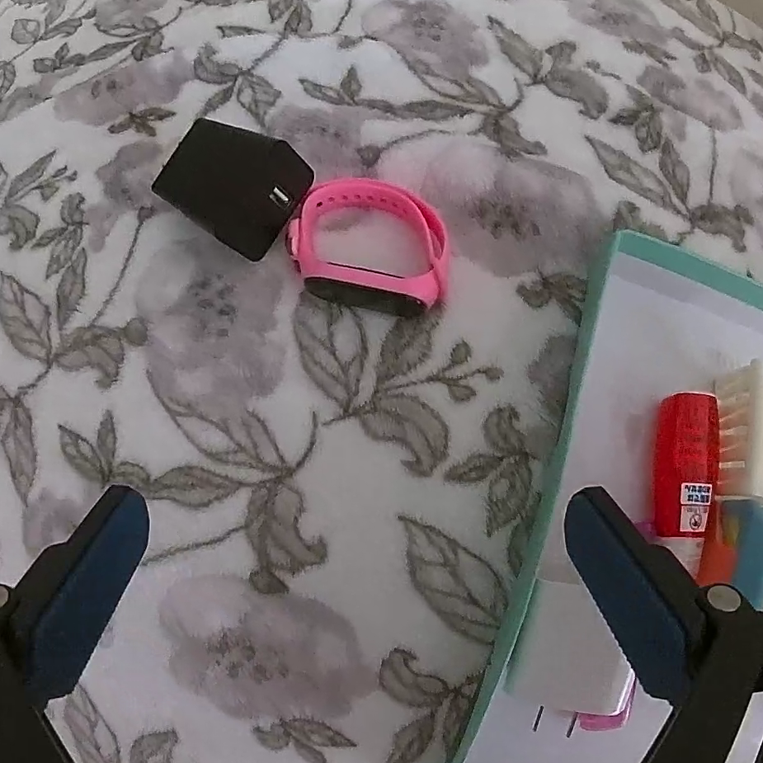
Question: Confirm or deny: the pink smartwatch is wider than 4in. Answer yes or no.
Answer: No

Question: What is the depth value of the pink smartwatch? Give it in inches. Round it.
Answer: Roughly 7in

